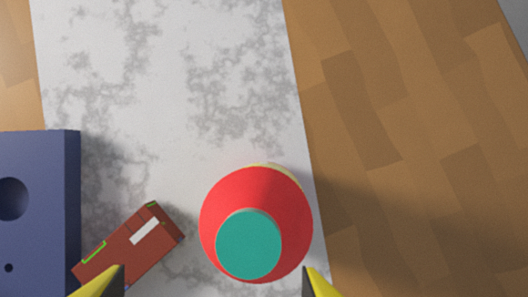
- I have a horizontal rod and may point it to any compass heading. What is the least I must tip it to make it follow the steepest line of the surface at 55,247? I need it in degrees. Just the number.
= 0
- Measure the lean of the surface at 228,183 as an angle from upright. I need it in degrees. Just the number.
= 29
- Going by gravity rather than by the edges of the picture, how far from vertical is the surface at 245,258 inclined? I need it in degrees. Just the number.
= 90
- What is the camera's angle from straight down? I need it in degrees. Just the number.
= 3
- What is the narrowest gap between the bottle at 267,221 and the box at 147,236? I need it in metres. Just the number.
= 0.04
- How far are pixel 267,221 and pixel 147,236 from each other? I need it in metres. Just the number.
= 0.18
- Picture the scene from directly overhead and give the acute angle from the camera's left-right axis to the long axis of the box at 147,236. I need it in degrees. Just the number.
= 42
